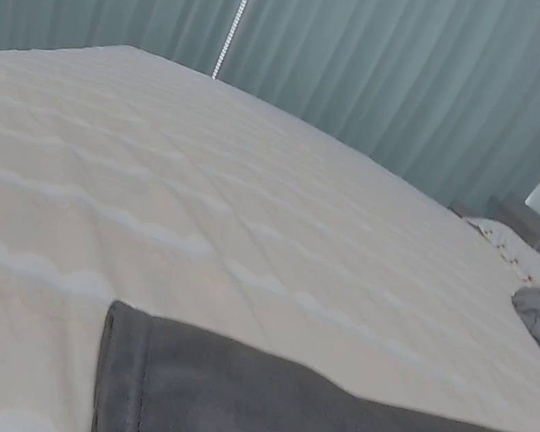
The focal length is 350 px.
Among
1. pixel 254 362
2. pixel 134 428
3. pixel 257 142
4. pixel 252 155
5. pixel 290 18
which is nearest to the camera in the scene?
pixel 134 428

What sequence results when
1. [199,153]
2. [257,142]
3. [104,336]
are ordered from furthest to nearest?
1. [257,142]
2. [199,153]
3. [104,336]

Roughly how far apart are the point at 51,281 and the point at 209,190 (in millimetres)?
195

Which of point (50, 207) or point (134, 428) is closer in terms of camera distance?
point (134, 428)

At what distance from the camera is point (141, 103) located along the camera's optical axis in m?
0.496

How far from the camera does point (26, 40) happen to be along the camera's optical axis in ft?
4.701

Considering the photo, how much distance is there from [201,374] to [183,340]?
0.69 inches

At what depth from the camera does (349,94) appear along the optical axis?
163.7 cm

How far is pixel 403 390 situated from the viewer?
0.229 meters

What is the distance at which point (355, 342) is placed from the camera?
24.1 cm

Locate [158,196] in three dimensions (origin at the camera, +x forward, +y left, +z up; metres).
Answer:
(0.261, 0.082, 0.016)

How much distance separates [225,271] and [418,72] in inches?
67.67

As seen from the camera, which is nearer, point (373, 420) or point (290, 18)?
point (373, 420)

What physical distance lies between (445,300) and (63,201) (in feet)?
1.442

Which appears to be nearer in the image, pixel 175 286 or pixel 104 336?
pixel 104 336

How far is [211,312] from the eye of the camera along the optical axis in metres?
0.181

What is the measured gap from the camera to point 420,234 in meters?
0.685

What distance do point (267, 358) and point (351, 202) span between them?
0.435 m

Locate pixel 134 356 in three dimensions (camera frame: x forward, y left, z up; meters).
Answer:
(0.120, 0.049, -0.053)

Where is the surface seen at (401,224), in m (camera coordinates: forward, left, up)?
(0.652, -0.230, -0.008)

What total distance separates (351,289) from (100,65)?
622 millimetres

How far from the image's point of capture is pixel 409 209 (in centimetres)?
85.7

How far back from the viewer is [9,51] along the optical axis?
49.2 cm
